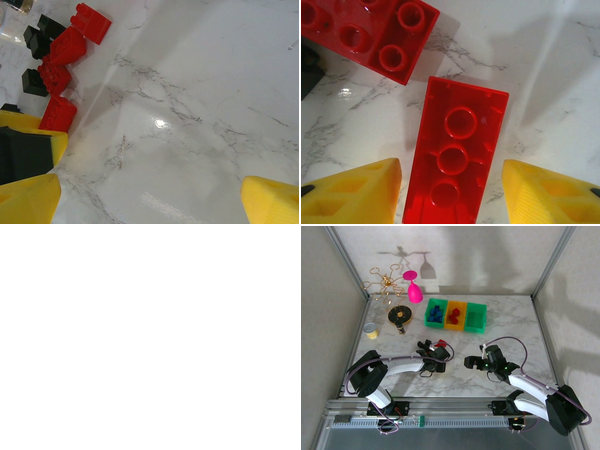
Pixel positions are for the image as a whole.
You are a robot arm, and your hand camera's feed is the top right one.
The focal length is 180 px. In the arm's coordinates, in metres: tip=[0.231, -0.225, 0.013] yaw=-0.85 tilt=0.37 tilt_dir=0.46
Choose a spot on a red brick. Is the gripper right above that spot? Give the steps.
Red brick: pixel (457, 154)
Spot straight below the gripper: (451, 168)
Offset right in the image ~ 0.001 m
Offset up in the image ~ 0.015 m
Image right, in the arm's axes = (cos(yaw), sin(yaw)) = (cos(-0.85), sin(-0.85)) = (0.660, -0.751)
Image up, in the arm's axes = (-sin(yaw), cos(yaw)) = (0.751, 0.660)
Move = offset right * image right + offset up * image up = 0.001 * (0.660, -0.751) + 0.015 * (0.751, 0.660) = (0.012, 0.009) m
Goal = tip + move = (0.231, -0.225) + (0.012, 0.009) = (0.243, -0.216) m
Length of the move = sqrt(0.012**2 + 0.009**2) = 0.015 m
Lined up (within 0.02 m)? 0.015 < 0.02, so yes
